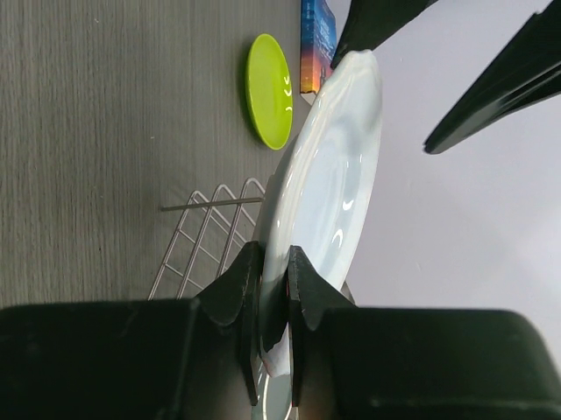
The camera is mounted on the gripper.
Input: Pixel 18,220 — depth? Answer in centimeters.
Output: 18.5 centimeters
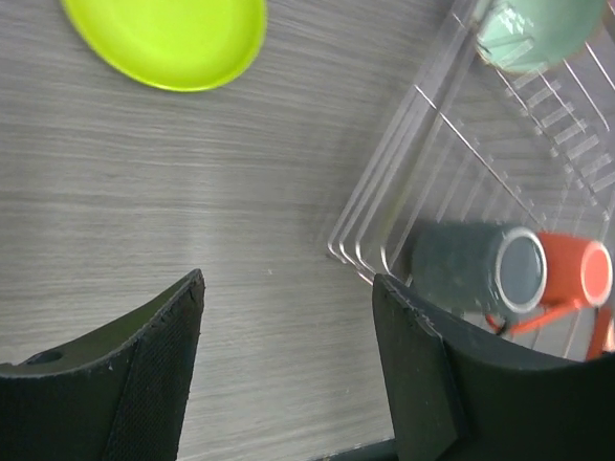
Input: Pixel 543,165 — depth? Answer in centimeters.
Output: 56.3 centimeters
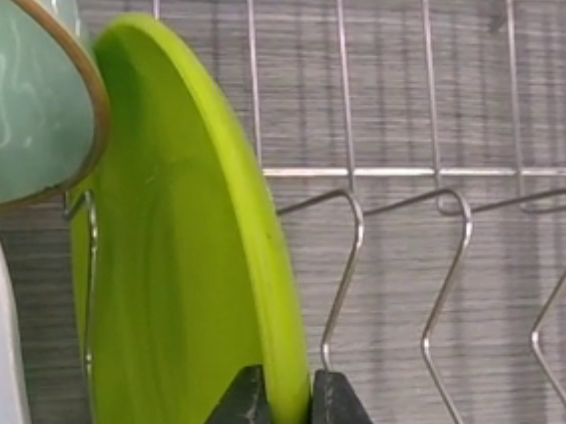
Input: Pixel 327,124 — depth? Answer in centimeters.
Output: 28.6 centimeters
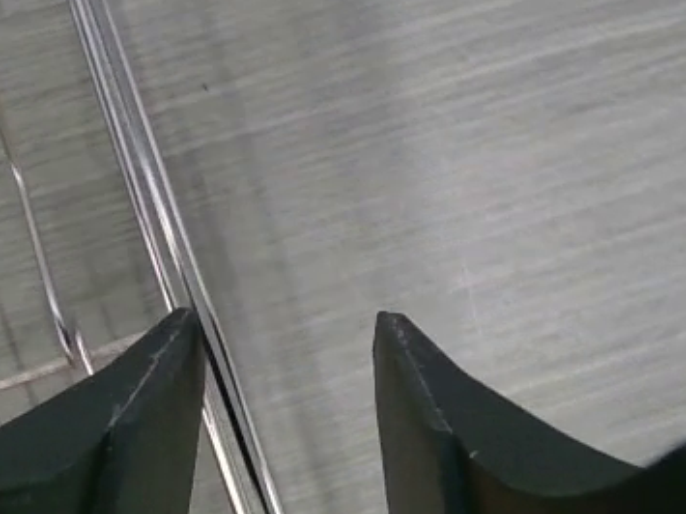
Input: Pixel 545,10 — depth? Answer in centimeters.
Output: 24.0 centimeters
